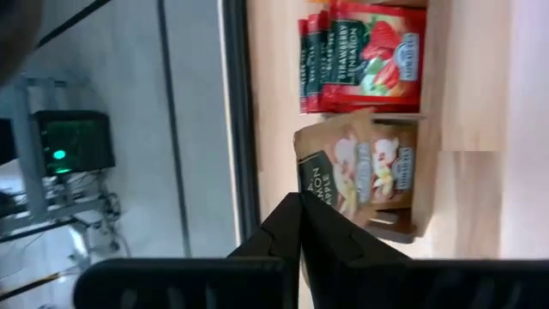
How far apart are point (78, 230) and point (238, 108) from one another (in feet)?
9.18

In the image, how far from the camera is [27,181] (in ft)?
6.32

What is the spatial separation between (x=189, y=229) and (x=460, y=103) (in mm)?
1959

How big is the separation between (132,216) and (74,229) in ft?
1.99

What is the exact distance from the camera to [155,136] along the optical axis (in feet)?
6.56

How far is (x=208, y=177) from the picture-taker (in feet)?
5.67

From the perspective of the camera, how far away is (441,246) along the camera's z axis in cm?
22.4

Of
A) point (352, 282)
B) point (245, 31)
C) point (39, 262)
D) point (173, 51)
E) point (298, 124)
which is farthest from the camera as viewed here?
point (39, 262)

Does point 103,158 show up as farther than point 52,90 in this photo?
No

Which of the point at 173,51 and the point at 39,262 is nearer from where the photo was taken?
the point at 173,51

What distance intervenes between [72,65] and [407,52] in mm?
3292

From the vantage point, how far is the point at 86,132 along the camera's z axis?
6.955 feet

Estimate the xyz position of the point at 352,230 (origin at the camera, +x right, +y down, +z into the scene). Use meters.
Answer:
(0.020, 0.019, 0.072)

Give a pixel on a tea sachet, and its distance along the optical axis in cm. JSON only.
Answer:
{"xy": [360, 172], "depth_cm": 13.5}

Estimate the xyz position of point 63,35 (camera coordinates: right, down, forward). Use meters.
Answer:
(-2.076, -1.188, 2.676)

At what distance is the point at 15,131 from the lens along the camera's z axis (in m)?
1.86

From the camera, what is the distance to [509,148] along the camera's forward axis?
0.622ft

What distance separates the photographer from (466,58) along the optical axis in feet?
0.65
